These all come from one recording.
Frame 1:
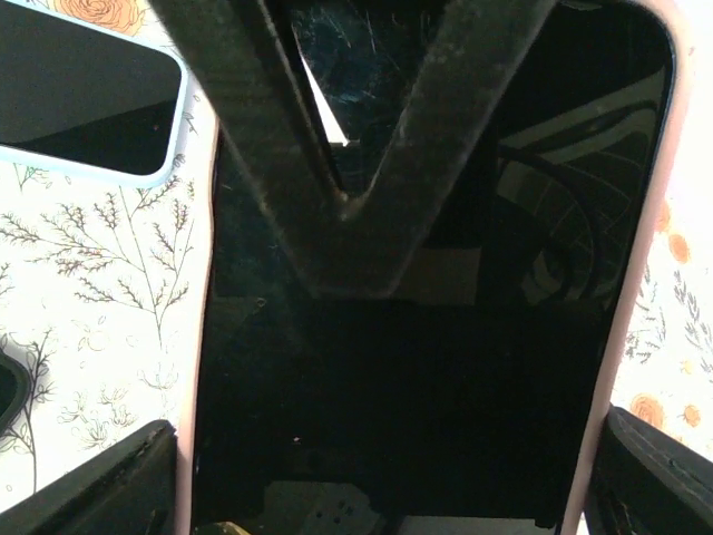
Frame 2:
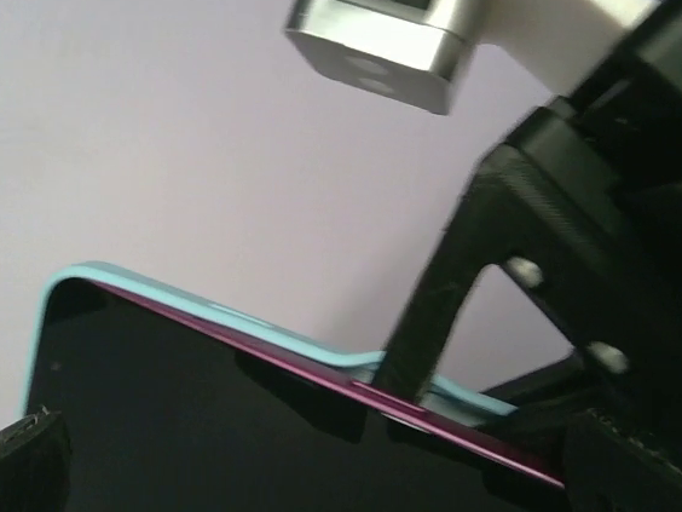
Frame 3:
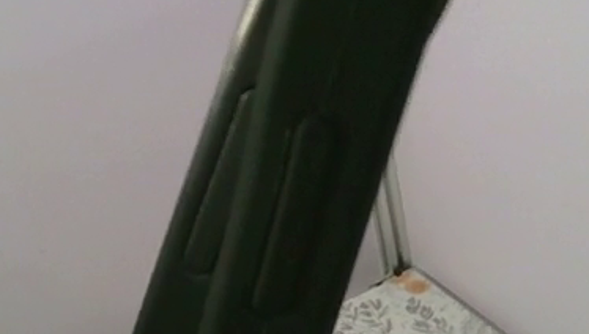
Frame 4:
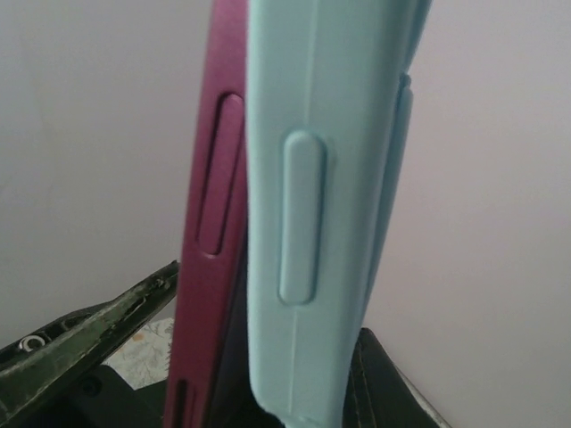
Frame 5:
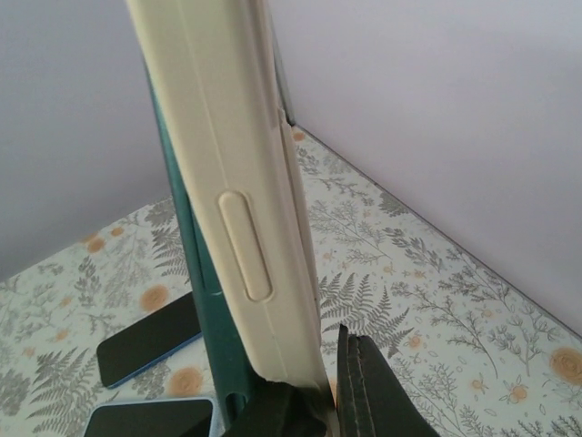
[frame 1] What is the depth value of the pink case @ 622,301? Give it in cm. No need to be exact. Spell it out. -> Eight centimetres
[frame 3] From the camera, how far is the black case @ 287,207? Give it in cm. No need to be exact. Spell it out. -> Six centimetres
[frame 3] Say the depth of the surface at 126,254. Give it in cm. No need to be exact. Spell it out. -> Seventy-seven centimetres
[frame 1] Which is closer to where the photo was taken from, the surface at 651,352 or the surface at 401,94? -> The surface at 401,94
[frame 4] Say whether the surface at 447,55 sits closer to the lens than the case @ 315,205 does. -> Nope
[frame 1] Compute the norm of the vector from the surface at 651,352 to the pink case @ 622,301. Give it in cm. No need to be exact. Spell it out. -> Thirty-five centimetres
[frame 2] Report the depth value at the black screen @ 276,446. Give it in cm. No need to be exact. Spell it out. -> Twelve centimetres
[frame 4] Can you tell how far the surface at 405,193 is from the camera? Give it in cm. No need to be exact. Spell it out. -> Fifty-five centimetres
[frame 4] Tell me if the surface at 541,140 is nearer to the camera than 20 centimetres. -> Nope
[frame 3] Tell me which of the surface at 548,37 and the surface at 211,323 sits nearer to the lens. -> The surface at 211,323
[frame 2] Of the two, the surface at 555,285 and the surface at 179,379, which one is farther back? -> The surface at 179,379
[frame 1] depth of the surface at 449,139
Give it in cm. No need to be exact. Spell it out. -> Six centimetres
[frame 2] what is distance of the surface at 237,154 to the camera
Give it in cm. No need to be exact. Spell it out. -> Forty-three centimetres
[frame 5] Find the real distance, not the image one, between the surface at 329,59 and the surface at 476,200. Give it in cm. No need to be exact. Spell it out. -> Thirty centimetres
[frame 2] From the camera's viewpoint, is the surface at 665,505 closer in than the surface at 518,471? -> Yep
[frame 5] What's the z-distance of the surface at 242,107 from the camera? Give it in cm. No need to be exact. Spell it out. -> Five centimetres
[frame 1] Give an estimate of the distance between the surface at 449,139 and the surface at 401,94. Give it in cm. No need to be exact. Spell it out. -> Two centimetres
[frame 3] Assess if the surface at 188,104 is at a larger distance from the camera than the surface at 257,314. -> Yep
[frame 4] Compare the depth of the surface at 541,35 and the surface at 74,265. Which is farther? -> The surface at 74,265
